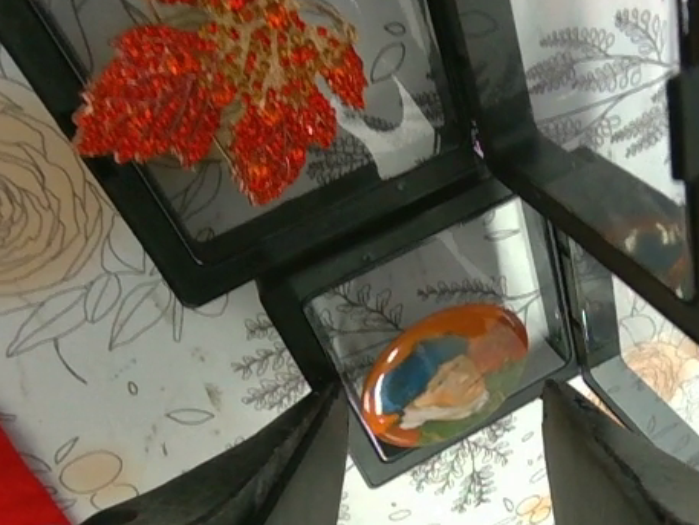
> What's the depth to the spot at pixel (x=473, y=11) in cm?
11.1
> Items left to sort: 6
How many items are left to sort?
6 items
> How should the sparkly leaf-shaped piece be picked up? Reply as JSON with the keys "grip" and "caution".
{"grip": "hold it gently by its outer edges", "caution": "avoid squeezing or scraping the beaded surface"}
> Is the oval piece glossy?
Yes, it looks shiny.
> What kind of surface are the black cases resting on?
They are on a pale surface printed with line drawings of flowers and leaves.
